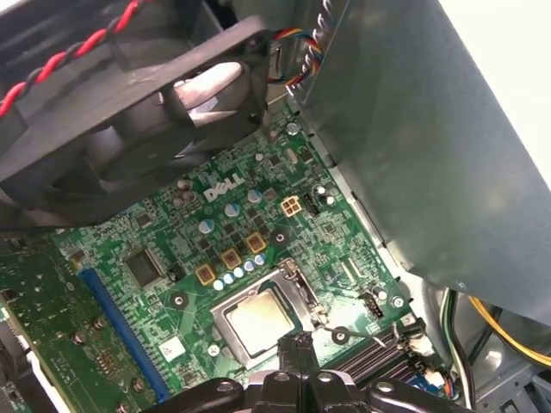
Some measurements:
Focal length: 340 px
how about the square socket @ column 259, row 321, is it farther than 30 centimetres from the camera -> No
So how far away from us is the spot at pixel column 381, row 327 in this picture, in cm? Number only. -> 22.5
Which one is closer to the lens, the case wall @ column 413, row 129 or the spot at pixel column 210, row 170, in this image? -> case wall @ column 413, row 129
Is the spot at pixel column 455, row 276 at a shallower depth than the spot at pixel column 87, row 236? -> Yes
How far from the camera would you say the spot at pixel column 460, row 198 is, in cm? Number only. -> 11.9
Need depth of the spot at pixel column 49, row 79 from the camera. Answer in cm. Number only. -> 7.2
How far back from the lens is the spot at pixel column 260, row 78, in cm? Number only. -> 11.3
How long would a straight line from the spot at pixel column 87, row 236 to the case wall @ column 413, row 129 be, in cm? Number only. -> 19.5
